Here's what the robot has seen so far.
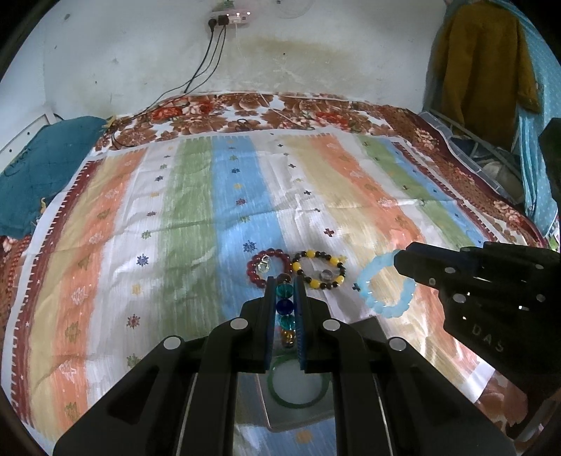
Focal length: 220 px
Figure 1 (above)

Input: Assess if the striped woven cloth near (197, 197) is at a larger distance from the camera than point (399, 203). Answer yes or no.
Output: no
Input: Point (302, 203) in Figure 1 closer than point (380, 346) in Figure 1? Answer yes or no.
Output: no
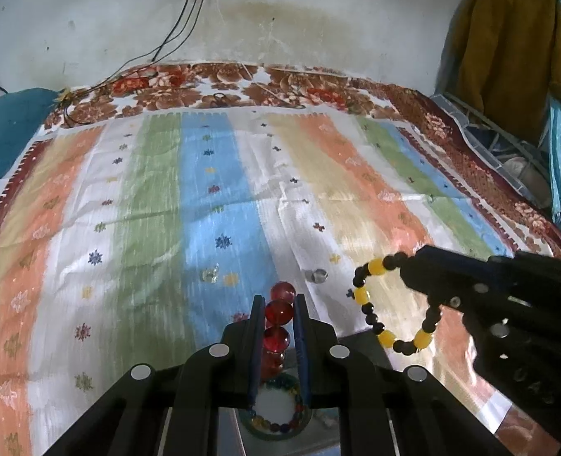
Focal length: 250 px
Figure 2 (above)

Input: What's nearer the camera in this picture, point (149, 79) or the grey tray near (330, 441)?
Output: the grey tray near (330, 441)
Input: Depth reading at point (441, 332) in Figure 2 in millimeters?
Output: 287 millimetres
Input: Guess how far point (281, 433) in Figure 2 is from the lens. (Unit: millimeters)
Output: 184 millimetres
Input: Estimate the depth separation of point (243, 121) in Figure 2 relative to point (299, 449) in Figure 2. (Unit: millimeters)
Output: 431 millimetres
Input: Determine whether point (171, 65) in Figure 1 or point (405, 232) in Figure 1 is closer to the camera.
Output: point (405, 232) in Figure 1
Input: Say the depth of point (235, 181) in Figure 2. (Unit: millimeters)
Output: 436 millimetres
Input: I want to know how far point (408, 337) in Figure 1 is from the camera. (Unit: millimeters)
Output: 254 millimetres
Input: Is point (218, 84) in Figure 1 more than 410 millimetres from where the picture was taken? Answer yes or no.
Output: yes
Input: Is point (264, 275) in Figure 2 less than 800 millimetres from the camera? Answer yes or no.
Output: yes
